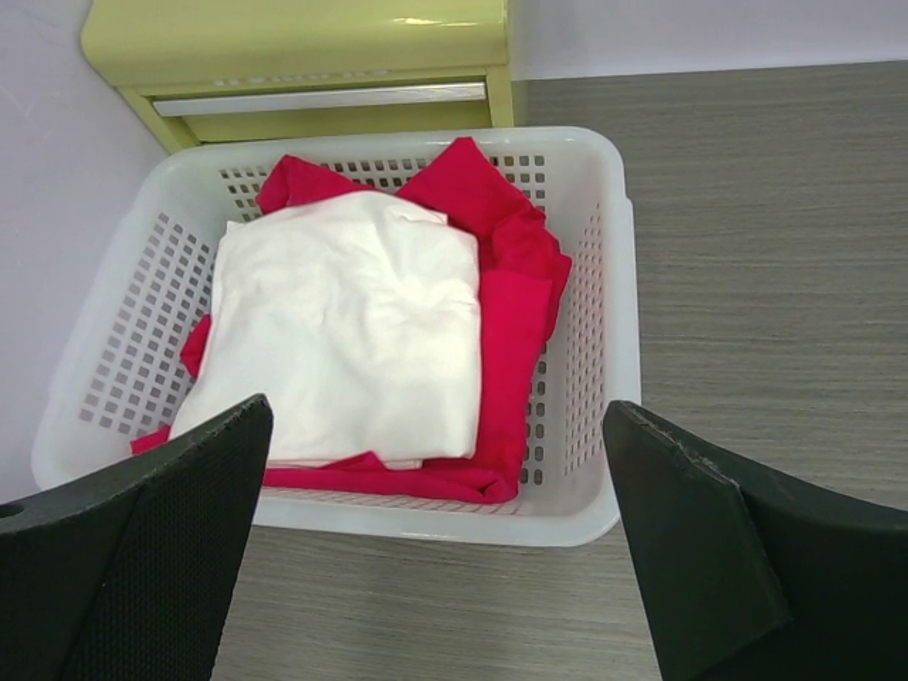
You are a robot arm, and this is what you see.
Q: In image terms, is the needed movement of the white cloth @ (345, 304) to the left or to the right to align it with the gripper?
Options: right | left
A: right
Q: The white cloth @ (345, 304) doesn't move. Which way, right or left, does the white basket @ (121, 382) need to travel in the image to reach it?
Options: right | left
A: right
